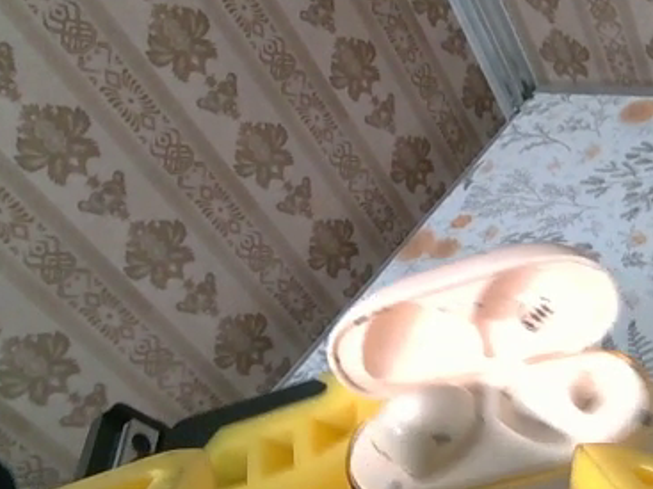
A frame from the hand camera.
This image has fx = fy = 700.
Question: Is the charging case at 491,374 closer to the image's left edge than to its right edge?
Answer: no

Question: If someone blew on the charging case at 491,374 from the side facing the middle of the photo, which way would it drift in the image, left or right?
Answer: right

